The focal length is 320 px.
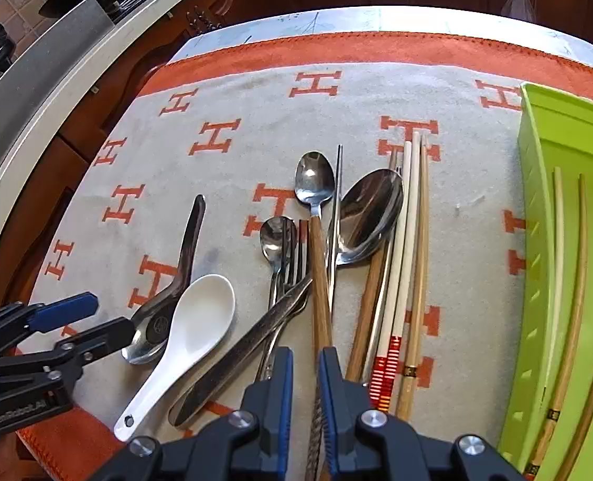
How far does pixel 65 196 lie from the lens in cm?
38.5

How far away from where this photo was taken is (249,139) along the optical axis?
271 millimetres

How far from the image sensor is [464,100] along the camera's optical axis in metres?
0.229

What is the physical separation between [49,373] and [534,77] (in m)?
0.436

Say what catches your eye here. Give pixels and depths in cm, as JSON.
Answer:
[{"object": "green tray", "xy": [533, 237], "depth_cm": 14.6}, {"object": "fork", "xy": [293, 268], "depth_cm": 19.4}, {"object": "steel soup spoon", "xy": [169, 290], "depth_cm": 21.4}, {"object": "tabletop", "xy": [251, 132], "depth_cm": 27.5}, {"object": "white soup spoon", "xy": [193, 327], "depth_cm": 19.8}]

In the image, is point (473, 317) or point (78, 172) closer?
point (473, 317)

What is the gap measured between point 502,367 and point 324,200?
0.151 metres

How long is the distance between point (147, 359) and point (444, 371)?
0.615ft

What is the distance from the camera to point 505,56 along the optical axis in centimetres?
24.8

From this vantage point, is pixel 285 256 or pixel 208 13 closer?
pixel 285 256

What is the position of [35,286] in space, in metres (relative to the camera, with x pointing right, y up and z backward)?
(-0.315, -0.045, -0.290)

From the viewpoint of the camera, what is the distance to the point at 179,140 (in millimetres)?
307

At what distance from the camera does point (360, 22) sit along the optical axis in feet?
1.125

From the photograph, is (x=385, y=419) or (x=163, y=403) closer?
(x=385, y=419)

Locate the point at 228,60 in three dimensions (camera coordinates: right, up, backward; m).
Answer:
(-0.088, 0.238, -0.367)

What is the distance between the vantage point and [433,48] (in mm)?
274

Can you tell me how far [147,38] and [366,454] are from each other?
25.47 inches

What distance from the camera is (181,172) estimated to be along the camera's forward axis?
0.919 ft
